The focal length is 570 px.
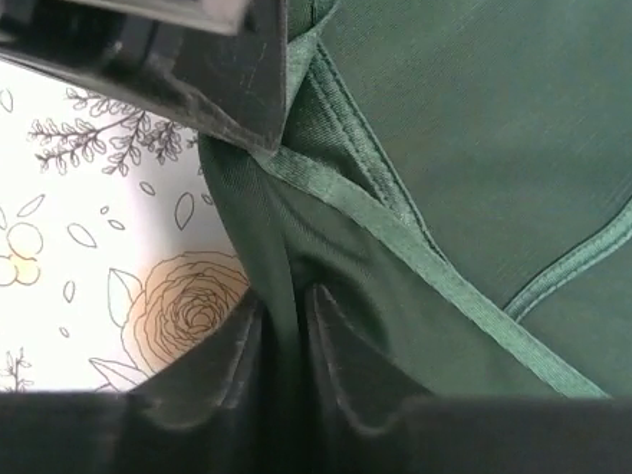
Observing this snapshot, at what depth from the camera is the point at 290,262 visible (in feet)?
0.500

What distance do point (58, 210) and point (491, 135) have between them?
4.82 inches

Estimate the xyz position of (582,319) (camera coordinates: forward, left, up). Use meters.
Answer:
(0.175, -0.081, -0.025)

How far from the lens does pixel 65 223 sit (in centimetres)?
14.6

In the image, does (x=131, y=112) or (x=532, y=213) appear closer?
(x=131, y=112)

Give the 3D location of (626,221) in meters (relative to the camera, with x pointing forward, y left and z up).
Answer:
(0.176, -0.095, 0.005)

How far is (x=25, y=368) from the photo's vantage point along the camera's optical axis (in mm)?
145

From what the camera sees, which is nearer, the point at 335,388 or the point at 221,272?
the point at 335,388

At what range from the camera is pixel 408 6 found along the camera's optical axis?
0.520 feet

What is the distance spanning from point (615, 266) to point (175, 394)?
0.489 feet

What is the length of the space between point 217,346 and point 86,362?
0.218 ft

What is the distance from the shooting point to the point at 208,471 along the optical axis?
0.219 ft

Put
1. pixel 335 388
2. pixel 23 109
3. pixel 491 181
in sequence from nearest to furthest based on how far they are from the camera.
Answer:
pixel 335 388
pixel 23 109
pixel 491 181

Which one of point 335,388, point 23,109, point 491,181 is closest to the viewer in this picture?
point 335,388

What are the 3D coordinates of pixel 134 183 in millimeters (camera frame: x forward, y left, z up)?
(149, 49, 14)

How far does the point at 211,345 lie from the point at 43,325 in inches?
2.73

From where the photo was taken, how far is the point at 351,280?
0.157 metres

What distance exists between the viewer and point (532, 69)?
0.548 feet

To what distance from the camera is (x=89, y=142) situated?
0.146 metres

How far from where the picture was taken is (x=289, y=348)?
0.432 feet

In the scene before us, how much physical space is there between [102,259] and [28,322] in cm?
2.5

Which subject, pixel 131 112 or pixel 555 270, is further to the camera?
pixel 555 270

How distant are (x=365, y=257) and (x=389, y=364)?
0.216 ft
